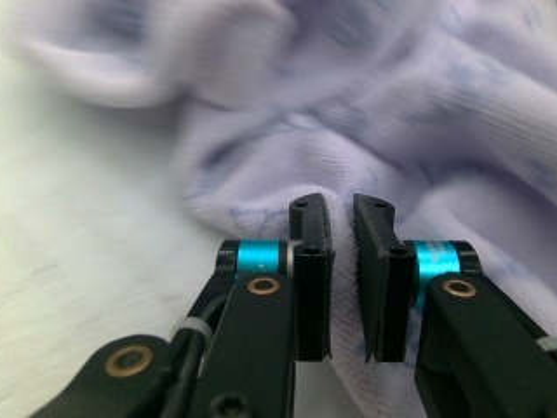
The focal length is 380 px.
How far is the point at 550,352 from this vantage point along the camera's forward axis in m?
0.06

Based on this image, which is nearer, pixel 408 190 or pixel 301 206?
pixel 301 206

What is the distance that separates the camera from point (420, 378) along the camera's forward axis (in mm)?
73

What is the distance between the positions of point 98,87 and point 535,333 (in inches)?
5.22

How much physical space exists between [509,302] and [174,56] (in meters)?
0.11

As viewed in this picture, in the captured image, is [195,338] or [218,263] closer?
[195,338]

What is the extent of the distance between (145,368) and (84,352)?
6.2 cm

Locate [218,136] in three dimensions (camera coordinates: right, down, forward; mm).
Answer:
(-20, -24, 126)

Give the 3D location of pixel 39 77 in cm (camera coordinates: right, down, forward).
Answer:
(-10.3, -5.7, 16.7)

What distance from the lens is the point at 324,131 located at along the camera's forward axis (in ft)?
0.43

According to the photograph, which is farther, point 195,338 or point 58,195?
point 58,195

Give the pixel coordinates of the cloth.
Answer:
(472,131)

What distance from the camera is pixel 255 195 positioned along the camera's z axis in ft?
0.37

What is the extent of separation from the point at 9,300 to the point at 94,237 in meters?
0.03

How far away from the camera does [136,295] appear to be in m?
0.11

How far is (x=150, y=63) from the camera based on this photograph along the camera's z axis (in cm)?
12.7

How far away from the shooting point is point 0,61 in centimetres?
17.2

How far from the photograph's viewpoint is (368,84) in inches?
5.36
